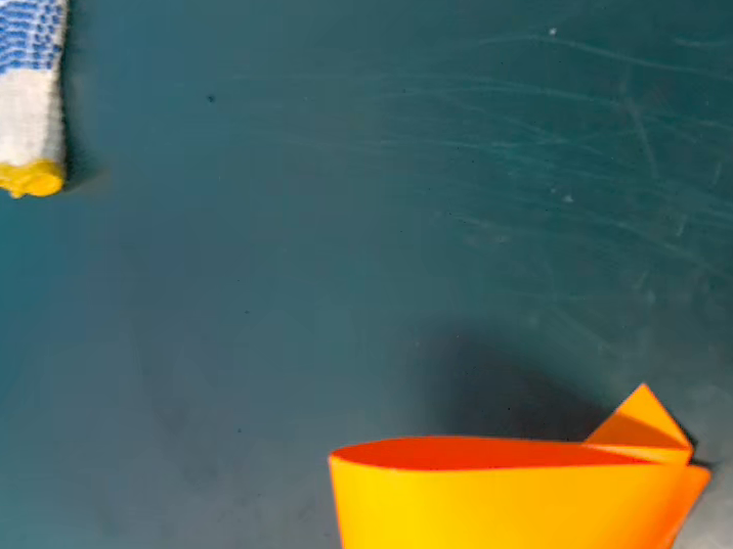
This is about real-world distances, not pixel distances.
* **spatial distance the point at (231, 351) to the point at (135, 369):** 7.5 cm
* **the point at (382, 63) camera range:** 18.4 cm
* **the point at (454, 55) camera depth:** 16.7 cm
